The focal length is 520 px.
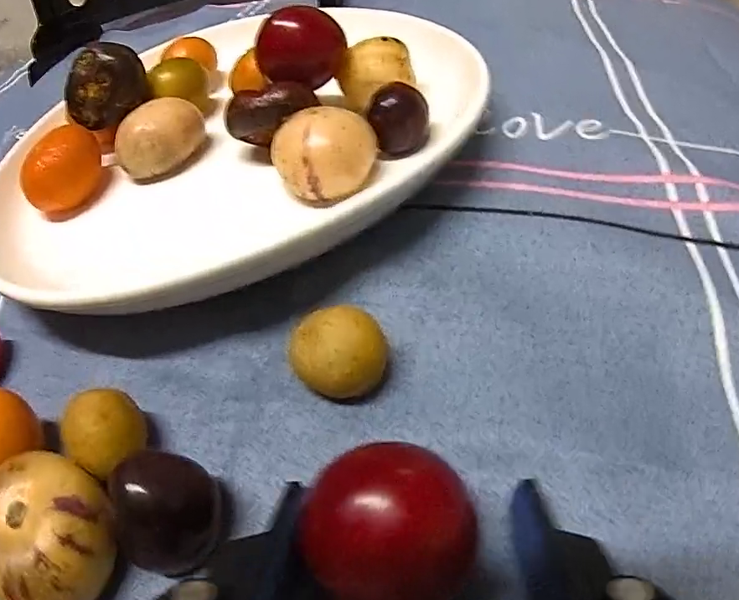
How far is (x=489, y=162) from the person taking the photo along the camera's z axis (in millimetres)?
208

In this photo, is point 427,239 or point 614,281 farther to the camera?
point 427,239

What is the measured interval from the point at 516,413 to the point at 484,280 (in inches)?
1.92

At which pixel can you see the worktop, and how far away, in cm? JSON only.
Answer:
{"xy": [590, 338], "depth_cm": 14.5}

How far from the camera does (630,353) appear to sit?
13.9cm

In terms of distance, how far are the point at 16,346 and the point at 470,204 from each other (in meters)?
0.19

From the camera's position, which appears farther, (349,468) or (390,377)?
(390,377)

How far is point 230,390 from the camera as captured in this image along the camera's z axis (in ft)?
0.49

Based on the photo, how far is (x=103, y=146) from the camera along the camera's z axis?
23.6cm

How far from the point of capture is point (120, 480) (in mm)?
106

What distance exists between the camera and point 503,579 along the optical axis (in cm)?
10.3

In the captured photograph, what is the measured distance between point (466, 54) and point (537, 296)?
13.3 centimetres

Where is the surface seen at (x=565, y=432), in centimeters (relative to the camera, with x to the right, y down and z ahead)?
(5.2, 3.4, 12.6)

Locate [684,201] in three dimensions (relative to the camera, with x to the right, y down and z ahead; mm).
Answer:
(124, -43, 176)

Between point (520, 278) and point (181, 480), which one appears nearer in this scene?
point (181, 480)

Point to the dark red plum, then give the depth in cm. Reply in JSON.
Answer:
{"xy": [389, 532], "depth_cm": 8.6}

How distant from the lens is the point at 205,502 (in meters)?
0.11

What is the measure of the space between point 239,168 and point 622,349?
0.17 metres

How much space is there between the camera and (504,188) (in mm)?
194
